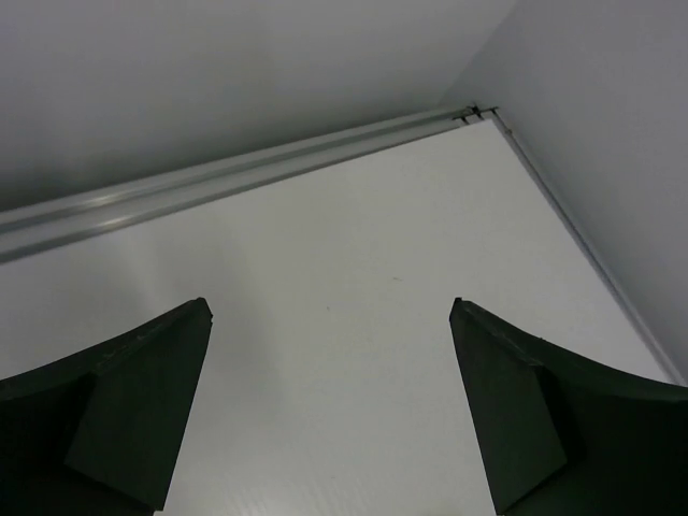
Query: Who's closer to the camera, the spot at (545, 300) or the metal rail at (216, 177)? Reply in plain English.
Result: Pretty sure it's the metal rail at (216, 177).
